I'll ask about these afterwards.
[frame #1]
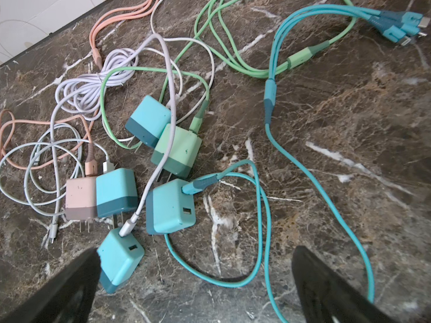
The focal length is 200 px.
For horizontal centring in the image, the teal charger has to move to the right.
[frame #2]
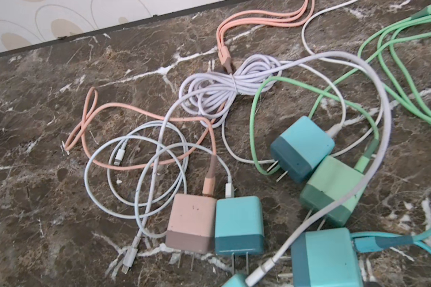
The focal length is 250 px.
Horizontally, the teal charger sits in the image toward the right.
